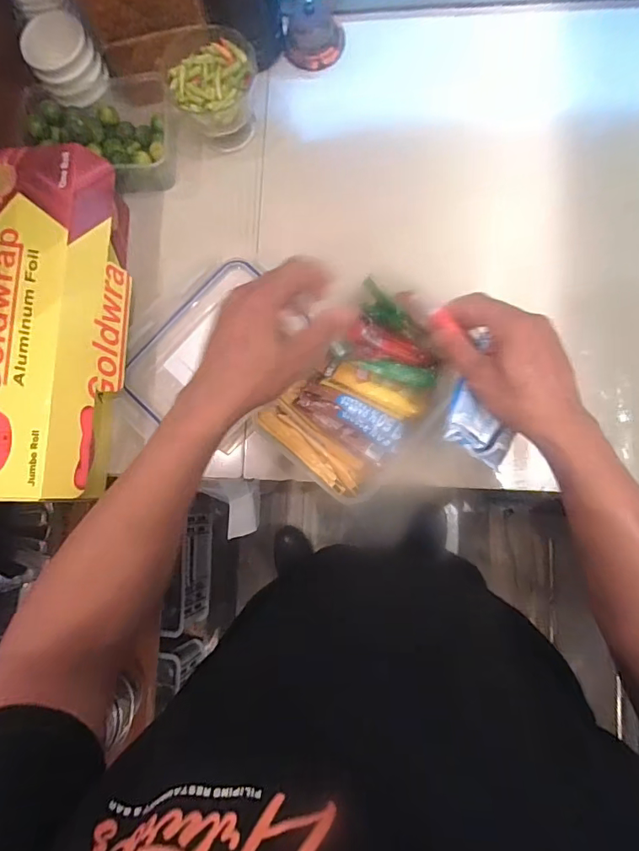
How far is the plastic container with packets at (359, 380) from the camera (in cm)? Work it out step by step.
Edge pixels: (418, 314), (297, 462)
Actual span ≈ 18.4 cm
Apparent span = √((418 - 297)² + (462 - 314)²) = 191 px
Focal length ≈ 470 px
Distance from the camera = focal length × actual span / apparent span = 470 × 18.4 / 191 = 45.3 cm
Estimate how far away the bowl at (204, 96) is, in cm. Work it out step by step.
Edge pixels: (222, 27), (222, 151)
Actual span ≈ 14.5 cm
Apparent span = 151 - 27 = 124 px
Distance from the camera = focal length × actual span / apparent span = 470 × 14.5 / 124 = 55.0 cm
